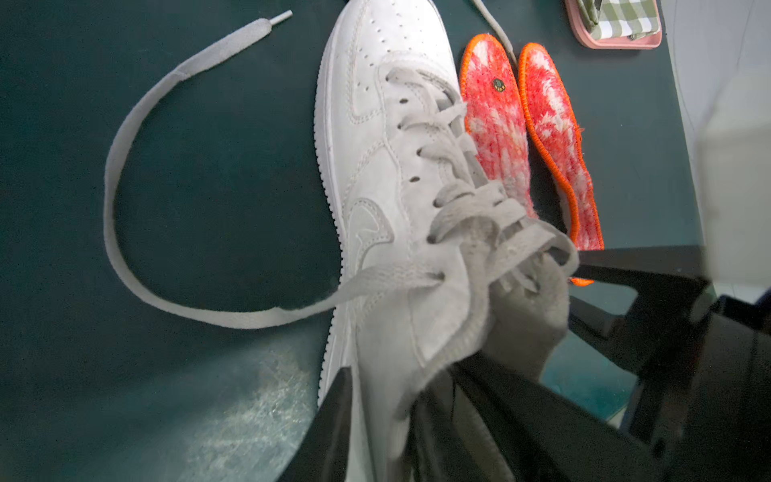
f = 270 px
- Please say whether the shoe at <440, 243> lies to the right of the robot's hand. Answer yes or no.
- yes
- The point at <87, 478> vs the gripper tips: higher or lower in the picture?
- lower
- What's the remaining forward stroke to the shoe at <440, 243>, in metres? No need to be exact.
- approximately 0.02 metres
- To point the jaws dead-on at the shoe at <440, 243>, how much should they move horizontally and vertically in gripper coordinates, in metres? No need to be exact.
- right by 0.02 metres, up by 0.04 metres
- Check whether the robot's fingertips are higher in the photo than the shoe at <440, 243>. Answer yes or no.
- no
